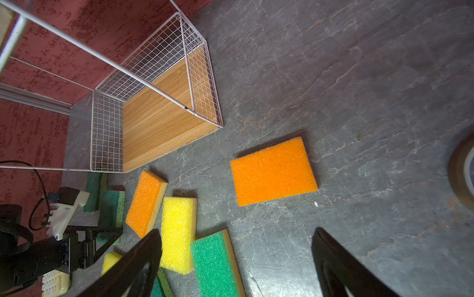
I'm aiming for the yellow sponge at (180, 208): left or right from here?
left
I'm aiming for the orange-topped sponge at (272, 174): left or right from here?
right
I'm aiming for the green sponge at (219, 281): left or right from here?
left
Tell me whether the green sponge at (219, 281) is above or below the gripper axis in the wrist view, and how far. [mm] Digits only. Positive means up.
-197
Approach-axis distance from fingertips to the yellow sponge at (180, 208), please. [mm] Digits only.
161
